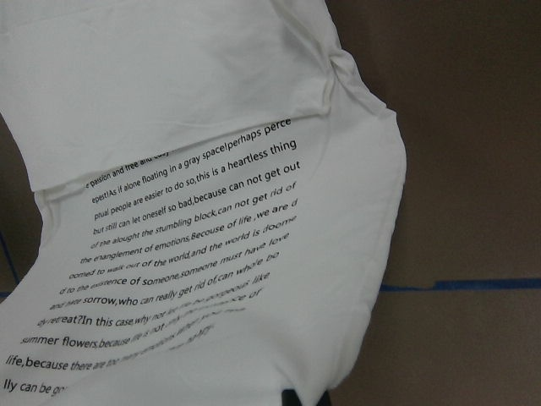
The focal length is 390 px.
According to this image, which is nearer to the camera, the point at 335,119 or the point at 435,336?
the point at 335,119

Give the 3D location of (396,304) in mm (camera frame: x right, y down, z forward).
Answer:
(125, 103, 390)

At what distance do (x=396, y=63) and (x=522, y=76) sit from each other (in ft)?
0.308

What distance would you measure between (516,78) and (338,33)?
142 millimetres

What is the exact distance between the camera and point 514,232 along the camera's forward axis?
0.327 metres

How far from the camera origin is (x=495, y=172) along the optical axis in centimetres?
32.0

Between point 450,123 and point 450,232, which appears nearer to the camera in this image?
point 450,123

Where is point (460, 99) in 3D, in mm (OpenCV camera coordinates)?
(152, -82, 314)

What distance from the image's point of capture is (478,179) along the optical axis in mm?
326

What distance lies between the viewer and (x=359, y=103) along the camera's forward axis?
1.092 feet

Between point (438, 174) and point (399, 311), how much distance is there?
0.476 ft

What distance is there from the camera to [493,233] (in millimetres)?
334

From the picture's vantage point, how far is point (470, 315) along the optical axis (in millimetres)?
363

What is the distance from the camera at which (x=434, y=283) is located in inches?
14.41

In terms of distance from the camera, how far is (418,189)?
0.342 meters

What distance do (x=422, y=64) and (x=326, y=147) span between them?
0.330 feet

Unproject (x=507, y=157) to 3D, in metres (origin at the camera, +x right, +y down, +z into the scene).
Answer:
(0.190, -0.035, 0.314)

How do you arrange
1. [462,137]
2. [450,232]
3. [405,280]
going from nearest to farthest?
[462,137]
[450,232]
[405,280]

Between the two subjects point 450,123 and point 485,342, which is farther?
point 485,342

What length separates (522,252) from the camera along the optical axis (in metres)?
0.329

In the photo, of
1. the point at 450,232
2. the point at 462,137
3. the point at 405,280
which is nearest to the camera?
the point at 462,137

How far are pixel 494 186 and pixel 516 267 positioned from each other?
0.075m

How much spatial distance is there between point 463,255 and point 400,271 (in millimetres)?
57
